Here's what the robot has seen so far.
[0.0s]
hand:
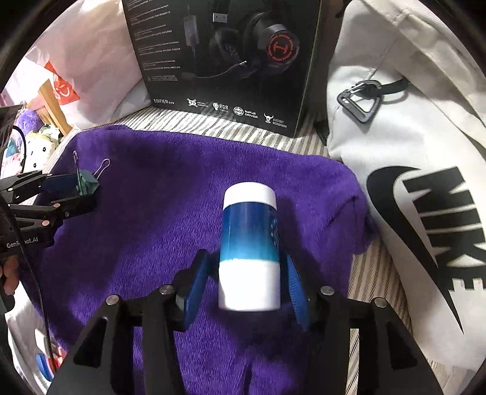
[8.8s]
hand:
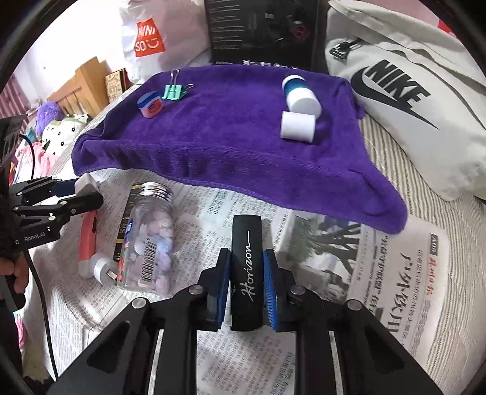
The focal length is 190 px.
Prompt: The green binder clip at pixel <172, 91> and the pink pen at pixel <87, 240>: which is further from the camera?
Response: The green binder clip

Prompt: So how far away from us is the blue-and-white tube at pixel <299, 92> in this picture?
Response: 17.3 cm

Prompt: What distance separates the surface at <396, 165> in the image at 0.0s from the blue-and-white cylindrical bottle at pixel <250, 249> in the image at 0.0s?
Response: 10.9 cm

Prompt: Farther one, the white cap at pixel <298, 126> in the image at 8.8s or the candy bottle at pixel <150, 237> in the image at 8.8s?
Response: The white cap

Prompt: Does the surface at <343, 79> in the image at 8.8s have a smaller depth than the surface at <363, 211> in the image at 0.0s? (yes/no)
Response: No

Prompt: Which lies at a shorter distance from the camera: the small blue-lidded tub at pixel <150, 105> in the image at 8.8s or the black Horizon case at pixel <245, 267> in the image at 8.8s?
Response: The black Horizon case

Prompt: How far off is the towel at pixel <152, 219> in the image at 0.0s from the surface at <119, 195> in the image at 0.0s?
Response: 5.2 cm

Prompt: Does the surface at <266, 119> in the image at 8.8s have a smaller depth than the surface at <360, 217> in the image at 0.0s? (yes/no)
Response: No

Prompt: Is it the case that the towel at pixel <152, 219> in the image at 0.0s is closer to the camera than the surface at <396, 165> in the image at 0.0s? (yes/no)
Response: No

